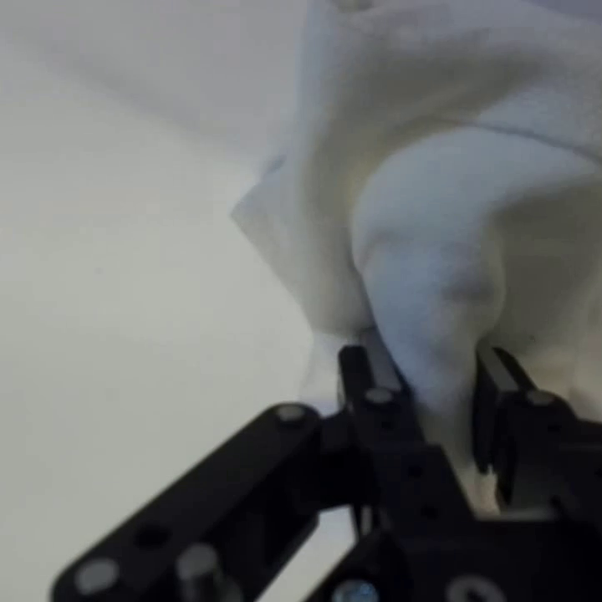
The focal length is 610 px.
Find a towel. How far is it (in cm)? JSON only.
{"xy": [427, 218], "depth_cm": 14.4}
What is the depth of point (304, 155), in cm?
15.5
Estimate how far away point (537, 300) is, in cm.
16.5
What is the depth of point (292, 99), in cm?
16.2
